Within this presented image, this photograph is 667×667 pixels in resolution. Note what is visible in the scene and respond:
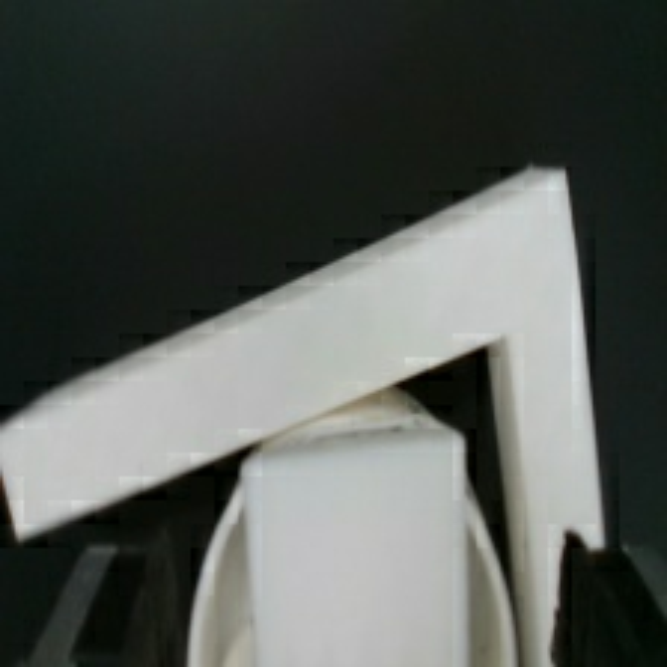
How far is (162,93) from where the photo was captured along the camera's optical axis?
0.509ft

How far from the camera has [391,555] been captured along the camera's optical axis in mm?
74

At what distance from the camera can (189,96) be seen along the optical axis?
6.10 inches

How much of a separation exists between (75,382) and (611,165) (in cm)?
17.5

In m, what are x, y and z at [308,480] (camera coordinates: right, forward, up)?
(-0.005, 0.073, -0.013)

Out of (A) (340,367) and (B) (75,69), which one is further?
(B) (75,69)

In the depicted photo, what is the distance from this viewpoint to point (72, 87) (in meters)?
0.156

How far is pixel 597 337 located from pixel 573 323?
0.036 metres

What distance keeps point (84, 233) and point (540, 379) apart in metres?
0.148

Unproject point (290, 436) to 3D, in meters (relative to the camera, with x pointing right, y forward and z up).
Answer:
(-0.014, 0.140, -0.018)

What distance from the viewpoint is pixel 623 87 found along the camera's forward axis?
147mm

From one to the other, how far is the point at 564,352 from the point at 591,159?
0.044 metres

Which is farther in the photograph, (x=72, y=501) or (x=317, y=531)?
(x=72, y=501)

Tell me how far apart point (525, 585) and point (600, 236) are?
6.7 centimetres

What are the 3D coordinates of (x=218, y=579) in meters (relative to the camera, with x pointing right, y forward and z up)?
(-0.037, 0.145, -0.044)

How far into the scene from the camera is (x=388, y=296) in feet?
0.426

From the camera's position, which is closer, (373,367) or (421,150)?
(373,367)

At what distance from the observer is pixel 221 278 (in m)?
0.161

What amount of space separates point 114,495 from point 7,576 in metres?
0.074

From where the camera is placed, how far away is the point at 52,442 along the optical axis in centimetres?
14.0

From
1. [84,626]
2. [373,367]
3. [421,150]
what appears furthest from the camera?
[421,150]

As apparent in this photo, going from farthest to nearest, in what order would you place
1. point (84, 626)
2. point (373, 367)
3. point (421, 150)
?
point (421, 150) → point (373, 367) → point (84, 626)

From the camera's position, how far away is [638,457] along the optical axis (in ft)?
0.524
